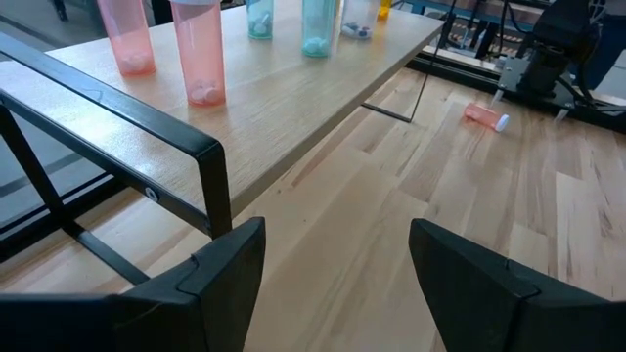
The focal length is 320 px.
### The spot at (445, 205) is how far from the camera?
14.0 in

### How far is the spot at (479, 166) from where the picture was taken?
16.5 in

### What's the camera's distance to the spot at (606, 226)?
14.0 in

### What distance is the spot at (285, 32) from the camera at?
11.7 in

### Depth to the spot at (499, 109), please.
21.8 in

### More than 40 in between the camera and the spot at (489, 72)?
no

